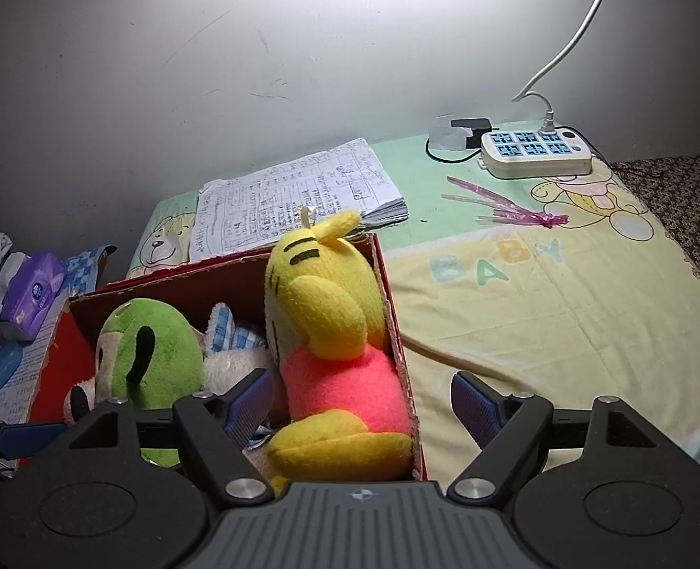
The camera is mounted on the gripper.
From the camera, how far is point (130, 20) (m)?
Around 0.411m.
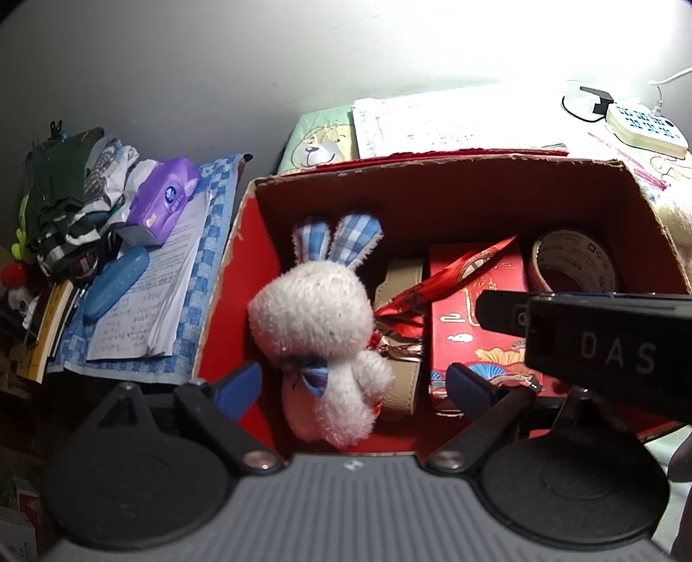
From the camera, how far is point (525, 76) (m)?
Around 0.427m.
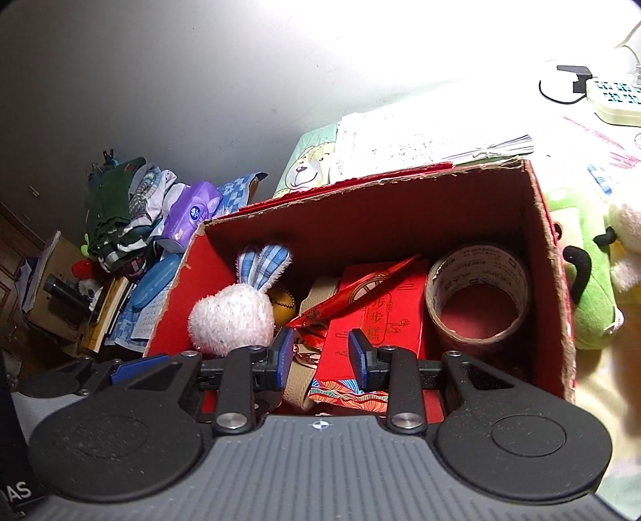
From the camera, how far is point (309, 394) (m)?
Around 0.213m.
